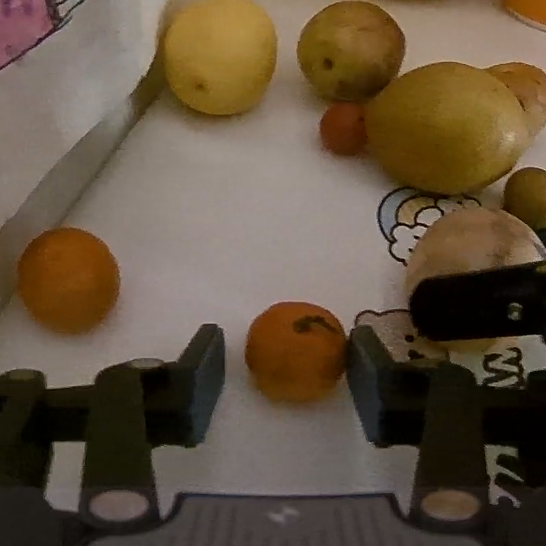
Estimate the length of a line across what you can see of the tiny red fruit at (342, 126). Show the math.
Actual size: about 2.4 cm
Endpoints: (342, 102), (342, 156)
Size in pixels = 156 - 102 = 54 px
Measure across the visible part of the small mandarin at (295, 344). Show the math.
Actual size: about 2.9 cm
Endpoints: (289, 404), (300, 302)
Size in pixels = sqrt((300 - 289)^2 + (404 - 302)^2) = 103 px
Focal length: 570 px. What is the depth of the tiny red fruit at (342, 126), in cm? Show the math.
Depth = focal length * actual size / size in pixels = 570 * 2.4 / 54 = 25.3 cm
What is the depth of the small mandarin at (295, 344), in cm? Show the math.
Depth = focal length * actual size / size in pixels = 570 * 2.9 / 103 = 16.0 cm
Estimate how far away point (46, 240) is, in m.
0.162
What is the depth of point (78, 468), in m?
0.136
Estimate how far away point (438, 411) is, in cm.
8.6
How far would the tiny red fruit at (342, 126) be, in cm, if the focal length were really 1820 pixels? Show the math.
Depth = focal length * actual size / size in pixels = 1820 * 2.4 / 54 = 80.9 cm
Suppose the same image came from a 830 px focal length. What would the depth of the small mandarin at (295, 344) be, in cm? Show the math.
Depth = focal length * actual size / size in pixels = 830 * 2.9 / 103 = 23.4 cm
